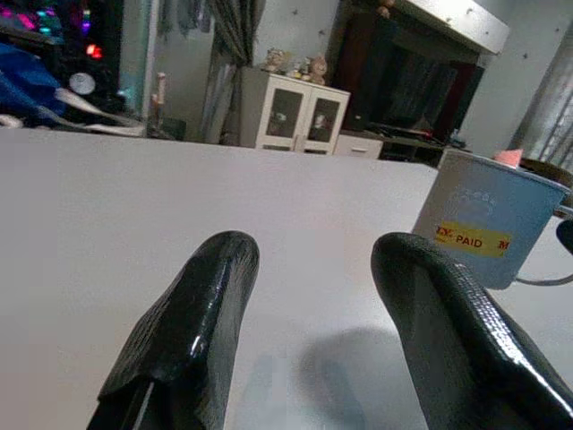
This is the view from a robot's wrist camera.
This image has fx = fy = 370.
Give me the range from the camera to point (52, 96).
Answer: Looks like 81.7 cm.
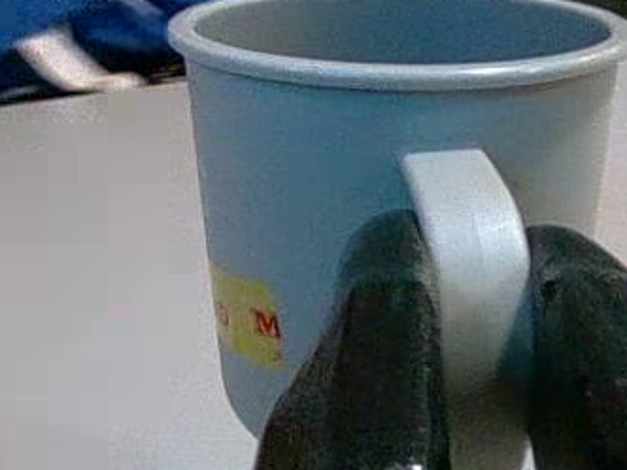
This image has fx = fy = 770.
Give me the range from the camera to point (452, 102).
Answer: Looks like 10.2 cm.
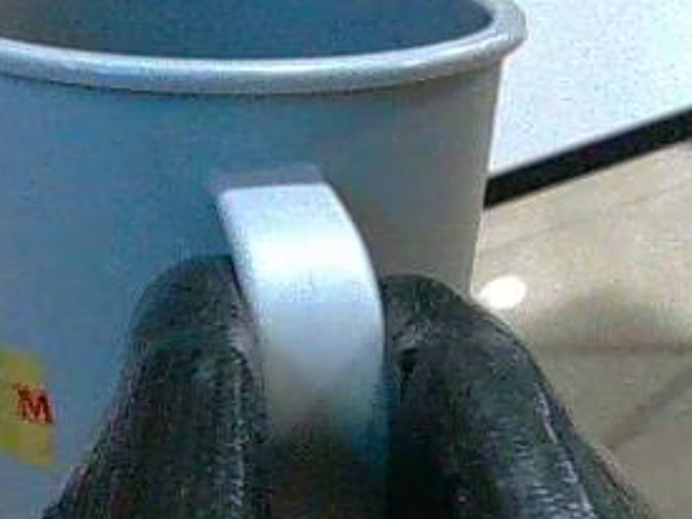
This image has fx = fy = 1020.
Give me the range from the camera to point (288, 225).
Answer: Looks like 9.0 cm.
